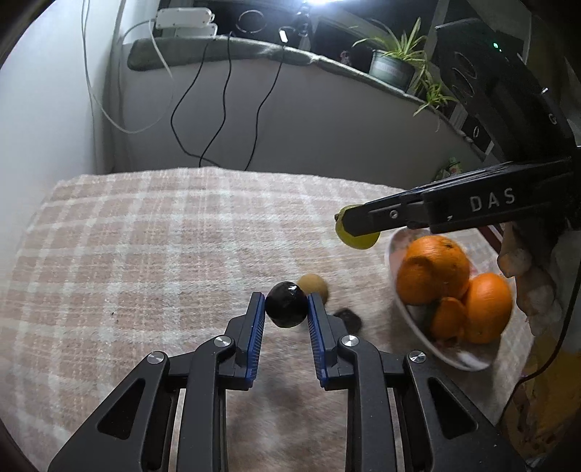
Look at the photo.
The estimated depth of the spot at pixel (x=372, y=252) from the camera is 23.3cm.
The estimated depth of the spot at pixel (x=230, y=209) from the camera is 22.2cm.
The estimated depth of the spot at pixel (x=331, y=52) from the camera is 90.8cm.
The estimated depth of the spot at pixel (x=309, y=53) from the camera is 38.6cm.
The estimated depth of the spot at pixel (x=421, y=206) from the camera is 8.6cm.
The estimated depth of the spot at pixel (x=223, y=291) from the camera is 15.8cm.
